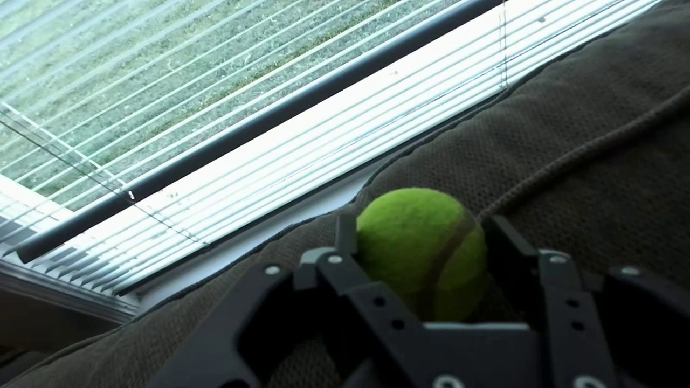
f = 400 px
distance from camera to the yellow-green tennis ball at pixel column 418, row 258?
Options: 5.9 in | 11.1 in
5.9 in
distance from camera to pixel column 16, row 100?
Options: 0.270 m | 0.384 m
0.384 m
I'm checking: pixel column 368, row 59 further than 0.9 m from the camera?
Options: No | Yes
No
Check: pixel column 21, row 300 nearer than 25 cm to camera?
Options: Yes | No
No
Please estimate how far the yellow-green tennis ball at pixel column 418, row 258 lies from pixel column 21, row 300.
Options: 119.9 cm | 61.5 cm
61.5 cm
